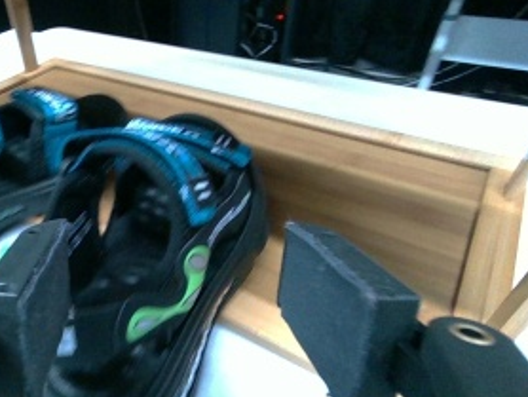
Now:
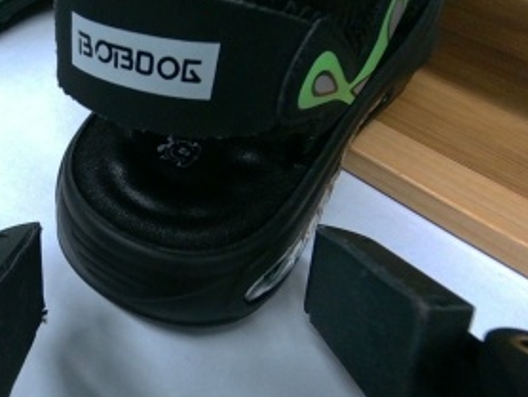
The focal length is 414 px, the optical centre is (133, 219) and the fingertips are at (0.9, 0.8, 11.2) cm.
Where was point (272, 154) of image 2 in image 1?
[149, 346]
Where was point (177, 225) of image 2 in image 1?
out of view
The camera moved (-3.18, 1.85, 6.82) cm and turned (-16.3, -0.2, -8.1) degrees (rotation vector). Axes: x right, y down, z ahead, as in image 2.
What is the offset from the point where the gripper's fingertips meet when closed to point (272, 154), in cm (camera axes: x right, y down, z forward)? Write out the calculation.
Same point in image 1: (149, 346)
Lens distortion: small
Corrected for the turn = (149, 346) rotated by (16.3, 0.2, 8.1) degrees = (141, 226)
Disparity in x = 141 - 272 = -131 px
Pixels from centre = 141 - 133 = 8 px
Depth = (focal length * move right - pixels from centre * move ahead) / disparity = (414 * (-3.18) - 8 * 6.82) / (-131) = (-1316.52 - 54.56) / (-131) = -1371.08 / (-131) = 10.5 cm
Right of the camera = (x - centre x) * depth / focal length = (272 - 133) * 10.5 / 414 = 3.5 cm
Down from the camera = (y - centre y) * depth / focal length = (154 - 219) * 10.5 / 414 = -1.6 cm
Offset = (right, down, depth) - fingertips = (3.5, -1.6, 10.5) - (0.9, 0.8, 11.2) = (2.6, -2.4, -0.7) cm
Between the fingers? no
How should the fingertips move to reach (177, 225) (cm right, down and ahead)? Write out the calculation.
Same point in image 1: out of view, so can't triangulate
Depth by eye ≈ 9.6 cm
Right of the camera = (x - centre x) * depth / focal length = (177 - 133) * 9.6 / 414 = 1.0 cm
Down from the camera = (y - centre y) * depth / focal length = (225 - 219) * 9.6 / 414 = 0.1 cm
Offset = (right, down, depth) - fingertips = (1.0, 0.1, 9.6) - (0.9, 0.8, 11.2) = (0.1, -0.7, -1.6) cm
Between the fingers? maybe
